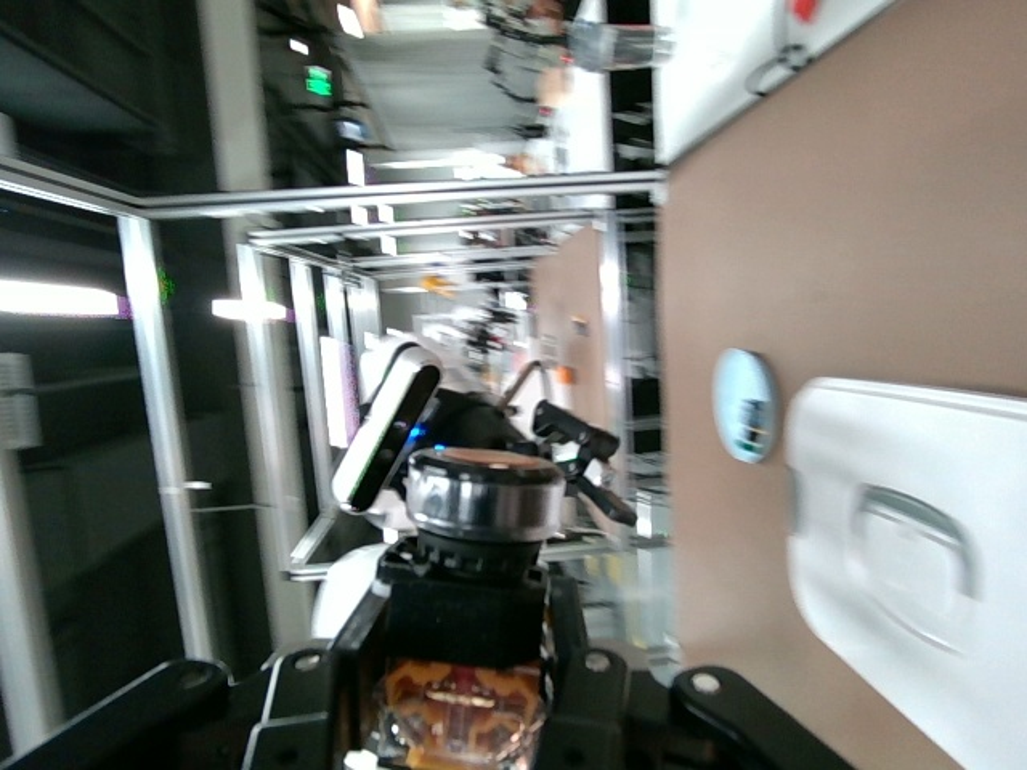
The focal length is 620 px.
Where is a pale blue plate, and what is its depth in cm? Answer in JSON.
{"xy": [743, 405], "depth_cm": 102.9}
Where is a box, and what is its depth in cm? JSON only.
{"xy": [925, 563], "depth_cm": 41.7}
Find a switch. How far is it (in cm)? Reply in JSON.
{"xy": [478, 597], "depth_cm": 13.4}
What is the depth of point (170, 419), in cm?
148.5
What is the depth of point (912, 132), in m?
0.616
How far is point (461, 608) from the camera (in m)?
0.134
